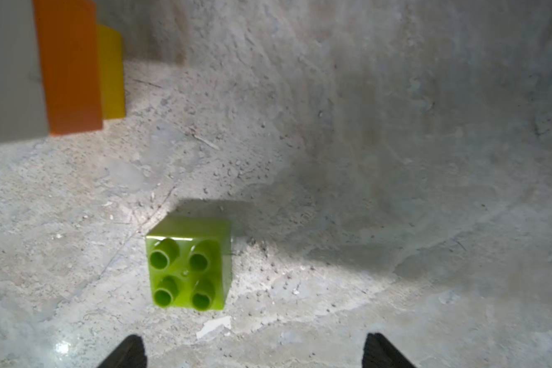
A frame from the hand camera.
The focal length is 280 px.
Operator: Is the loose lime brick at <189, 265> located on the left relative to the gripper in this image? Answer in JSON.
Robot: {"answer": true}
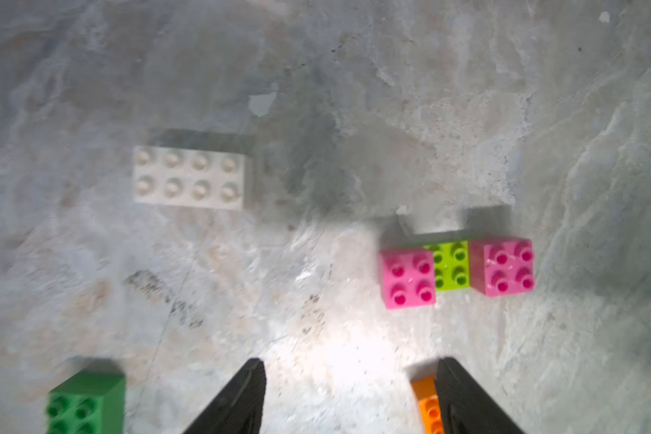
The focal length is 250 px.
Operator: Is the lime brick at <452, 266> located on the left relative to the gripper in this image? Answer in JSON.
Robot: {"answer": false}
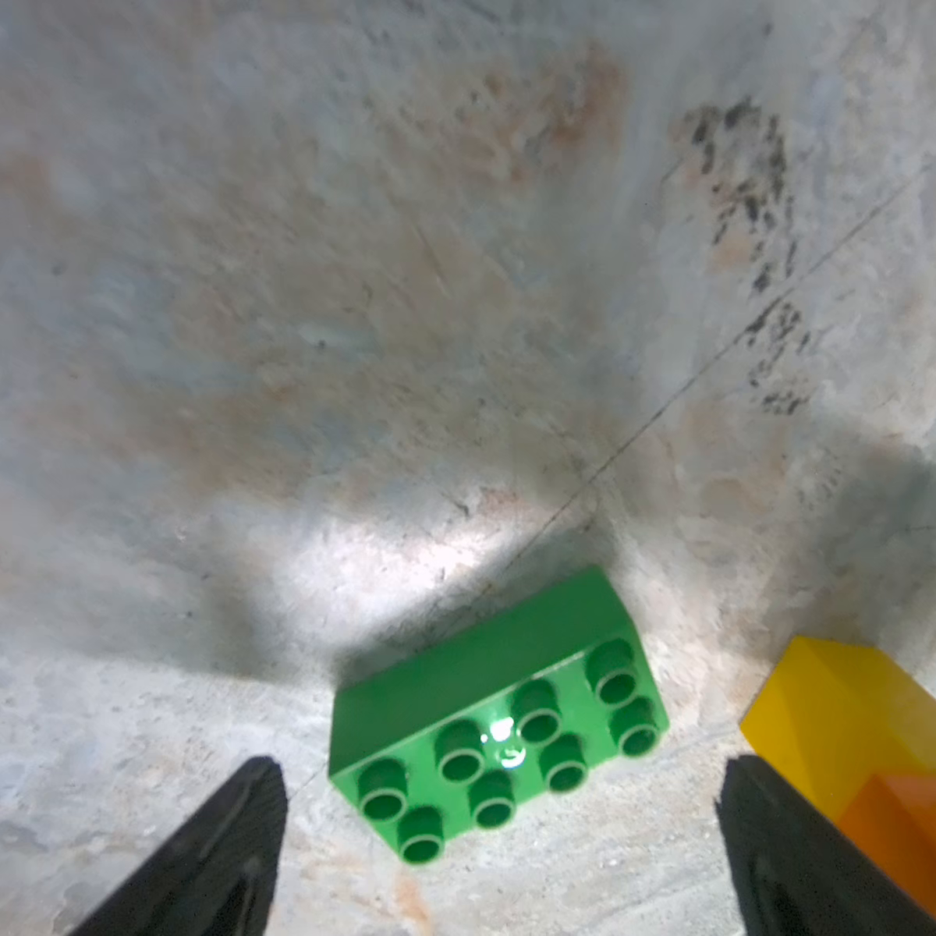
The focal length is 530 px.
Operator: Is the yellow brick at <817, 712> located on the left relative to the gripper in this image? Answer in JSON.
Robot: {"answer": false}
